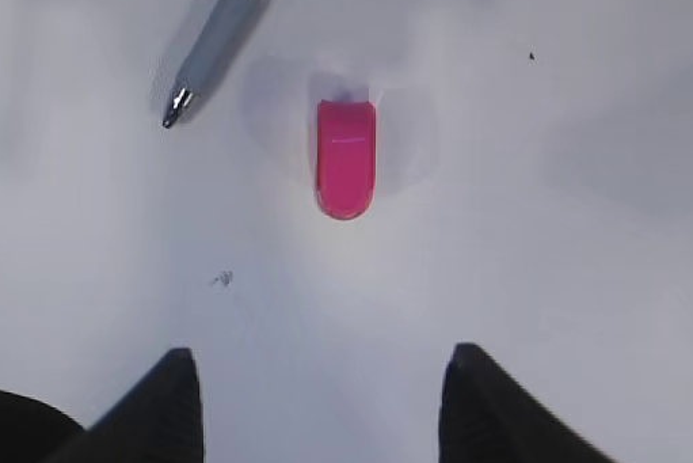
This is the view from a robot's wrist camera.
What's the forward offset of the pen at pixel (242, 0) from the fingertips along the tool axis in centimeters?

13.2 cm

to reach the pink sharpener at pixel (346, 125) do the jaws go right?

Yes

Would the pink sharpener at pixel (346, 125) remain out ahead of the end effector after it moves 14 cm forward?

No

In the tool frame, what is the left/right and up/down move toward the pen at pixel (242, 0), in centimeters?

Left by 2.2 cm / up by 4.9 cm

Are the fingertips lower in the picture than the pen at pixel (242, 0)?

Yes

